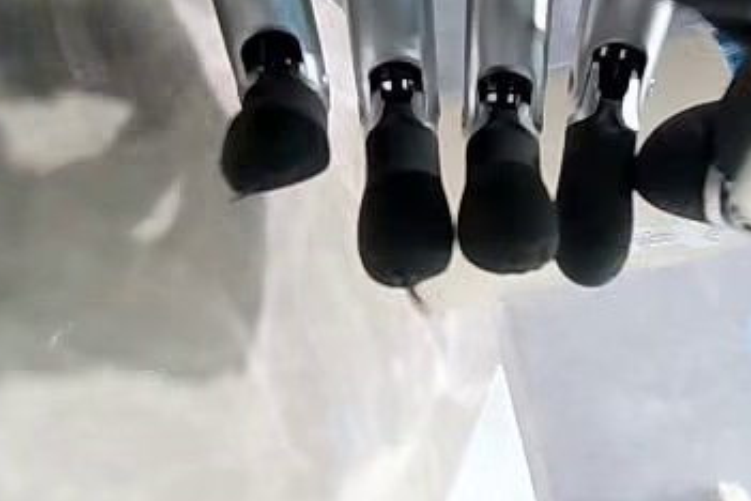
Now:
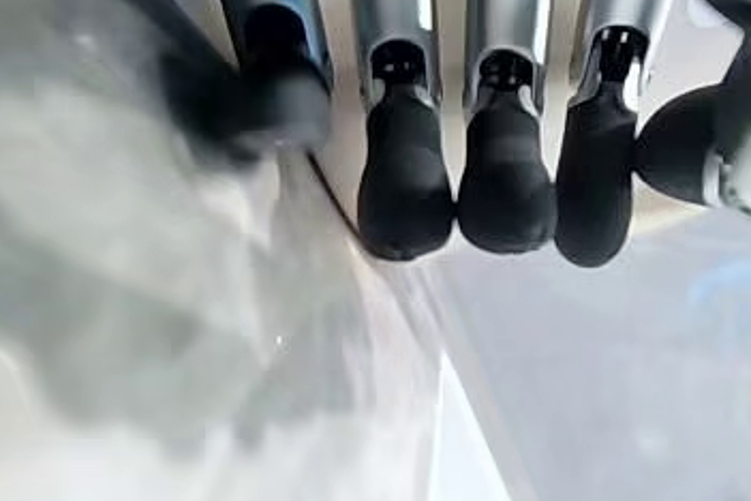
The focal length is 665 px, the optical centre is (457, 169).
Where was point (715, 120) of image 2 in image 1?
on the gripper
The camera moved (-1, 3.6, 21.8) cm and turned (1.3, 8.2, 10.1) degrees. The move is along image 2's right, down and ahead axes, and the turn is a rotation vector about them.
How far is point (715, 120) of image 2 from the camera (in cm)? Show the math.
In image 1: it moves with the camera, so can't triangulate
Estimated depth ≈ 10.5 cm
